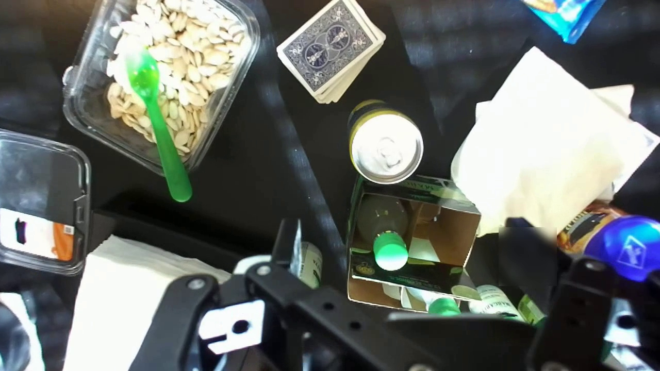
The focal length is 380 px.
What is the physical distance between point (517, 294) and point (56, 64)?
2.008 feet

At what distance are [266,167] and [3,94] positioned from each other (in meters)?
0.31

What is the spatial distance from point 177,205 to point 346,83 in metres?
0.25

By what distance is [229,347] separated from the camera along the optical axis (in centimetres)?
11.4

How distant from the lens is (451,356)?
0.270 ft

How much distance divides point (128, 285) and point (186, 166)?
14.6cm

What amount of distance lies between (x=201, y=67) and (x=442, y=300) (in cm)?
30.8

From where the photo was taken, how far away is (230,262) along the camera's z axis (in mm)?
444

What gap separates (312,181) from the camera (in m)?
0.45

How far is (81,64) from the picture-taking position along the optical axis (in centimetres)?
35.0

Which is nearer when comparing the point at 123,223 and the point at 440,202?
the point at 440,202

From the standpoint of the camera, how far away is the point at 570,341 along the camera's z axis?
0.08 m

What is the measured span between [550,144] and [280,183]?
0.31 metres

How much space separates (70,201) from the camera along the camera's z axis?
1.516ft

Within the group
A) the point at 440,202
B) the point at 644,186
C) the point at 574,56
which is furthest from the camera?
the point at 644,186

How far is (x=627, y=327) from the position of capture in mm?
113

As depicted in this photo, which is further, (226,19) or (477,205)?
(477,205)

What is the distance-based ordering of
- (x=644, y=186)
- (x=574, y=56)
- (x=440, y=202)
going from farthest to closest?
1. (x=644, y=186)
2. (x=574, y=56)
3. (x=440, y=202)

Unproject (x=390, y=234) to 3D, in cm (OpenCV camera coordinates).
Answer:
(4.7, 3.7, 30.5)

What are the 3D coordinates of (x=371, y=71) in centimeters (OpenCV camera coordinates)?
(4.3, -12.6, 41.1)

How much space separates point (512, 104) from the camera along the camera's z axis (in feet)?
1.35

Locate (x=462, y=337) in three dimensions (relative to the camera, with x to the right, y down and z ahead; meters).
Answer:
(0.031, 0.035, 0.089)
